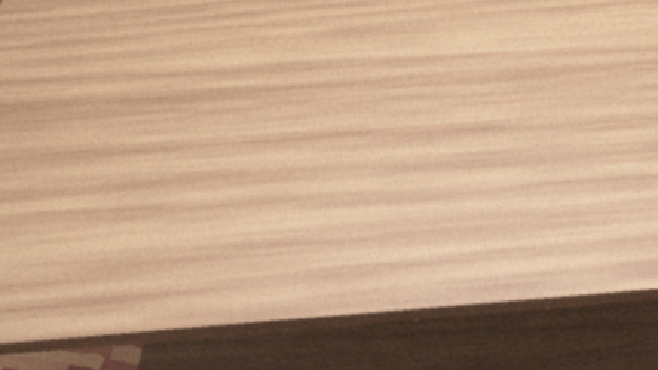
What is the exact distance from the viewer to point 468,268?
0.706 ft

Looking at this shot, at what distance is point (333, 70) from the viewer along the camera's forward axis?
0.282 meters

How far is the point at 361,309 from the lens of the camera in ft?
0.695

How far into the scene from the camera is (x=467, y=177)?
238mm

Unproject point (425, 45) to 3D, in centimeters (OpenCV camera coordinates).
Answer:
(3.8, -5.6, 28.5)

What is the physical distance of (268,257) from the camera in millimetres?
229

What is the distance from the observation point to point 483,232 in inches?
8.76

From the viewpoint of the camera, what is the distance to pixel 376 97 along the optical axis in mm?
269

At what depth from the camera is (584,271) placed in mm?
208

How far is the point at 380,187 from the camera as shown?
0.240m
